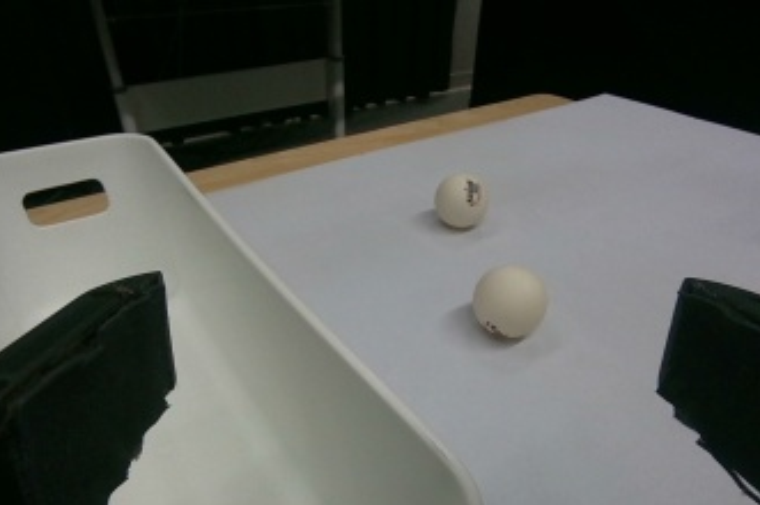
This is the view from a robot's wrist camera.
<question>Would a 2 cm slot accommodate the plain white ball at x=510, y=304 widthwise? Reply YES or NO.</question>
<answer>NO</answer>
